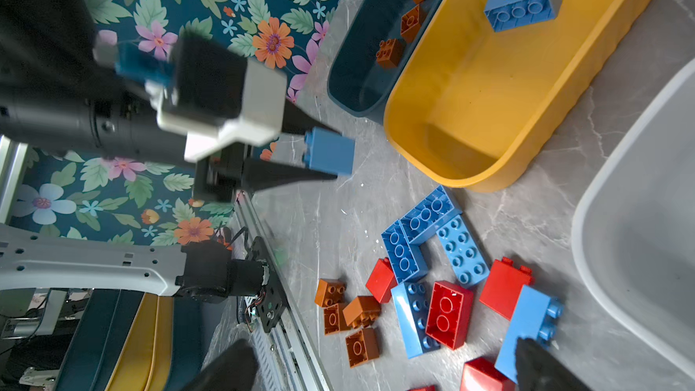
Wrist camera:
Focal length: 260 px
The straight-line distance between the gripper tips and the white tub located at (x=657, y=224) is 21cm.
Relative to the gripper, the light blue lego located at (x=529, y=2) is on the right.
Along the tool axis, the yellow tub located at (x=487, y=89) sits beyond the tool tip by 25cm.
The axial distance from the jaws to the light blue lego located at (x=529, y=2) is 24cm.
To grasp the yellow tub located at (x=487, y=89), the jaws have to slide right.
